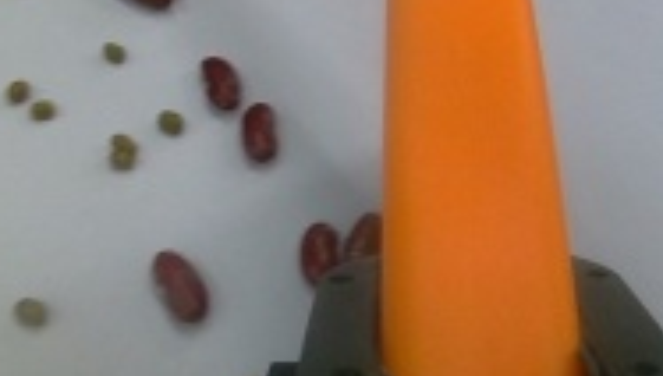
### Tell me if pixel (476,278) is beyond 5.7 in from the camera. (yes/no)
No

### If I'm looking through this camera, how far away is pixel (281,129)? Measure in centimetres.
About 18.3 cm

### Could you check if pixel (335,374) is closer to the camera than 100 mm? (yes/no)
Yes

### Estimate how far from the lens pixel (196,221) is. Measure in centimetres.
About 16.5 cm

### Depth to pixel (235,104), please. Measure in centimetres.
About 18.4 cm

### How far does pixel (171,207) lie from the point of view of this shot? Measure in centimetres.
About 16.6 cm

